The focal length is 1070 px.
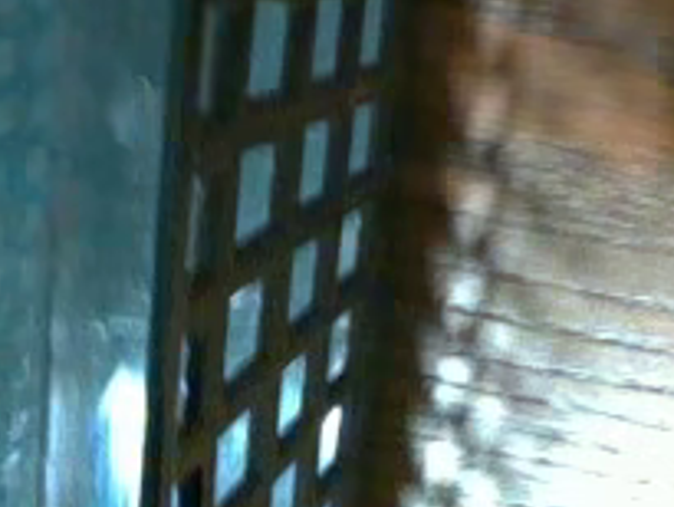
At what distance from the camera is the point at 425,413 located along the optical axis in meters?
0.151

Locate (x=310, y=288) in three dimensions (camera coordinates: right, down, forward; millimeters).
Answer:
(-3, 4, 121)

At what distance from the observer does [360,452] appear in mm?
150

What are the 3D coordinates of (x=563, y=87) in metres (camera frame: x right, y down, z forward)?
(0.029, -0.021, 0.132)

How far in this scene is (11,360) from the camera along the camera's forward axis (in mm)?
171

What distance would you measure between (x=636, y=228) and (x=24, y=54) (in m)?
0.089

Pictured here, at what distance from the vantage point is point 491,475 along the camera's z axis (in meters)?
0.149

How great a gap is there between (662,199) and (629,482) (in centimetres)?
3.9

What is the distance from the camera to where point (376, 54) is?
126 millimetres

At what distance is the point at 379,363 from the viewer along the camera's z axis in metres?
0.151

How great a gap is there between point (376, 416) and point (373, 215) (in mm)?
31

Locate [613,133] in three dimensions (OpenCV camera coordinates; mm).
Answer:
(35, -15, 131)

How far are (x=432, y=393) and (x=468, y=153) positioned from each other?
34 millimetres

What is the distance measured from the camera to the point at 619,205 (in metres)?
0.133

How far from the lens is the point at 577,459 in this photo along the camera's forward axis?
0.144 metres

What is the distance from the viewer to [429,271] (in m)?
0.145
